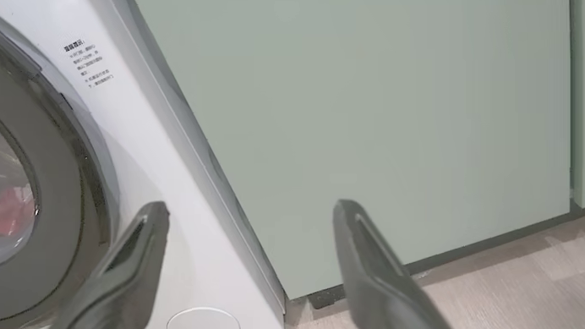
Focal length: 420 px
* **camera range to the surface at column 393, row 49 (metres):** 0.47
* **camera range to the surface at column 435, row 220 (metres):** 0.60
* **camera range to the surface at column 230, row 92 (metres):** 0.47
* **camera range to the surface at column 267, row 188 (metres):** 0.53
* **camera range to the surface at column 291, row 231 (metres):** 0.57
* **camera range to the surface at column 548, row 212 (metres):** 0.62
